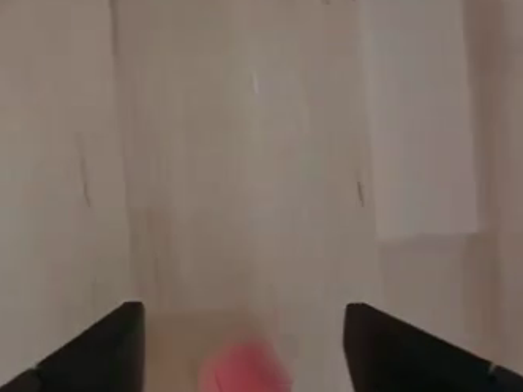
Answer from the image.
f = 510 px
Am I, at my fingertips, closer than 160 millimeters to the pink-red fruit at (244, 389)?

Yes.

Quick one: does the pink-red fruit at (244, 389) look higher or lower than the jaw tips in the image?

Lower.

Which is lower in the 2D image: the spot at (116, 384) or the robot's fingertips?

The spot at (116, 384).

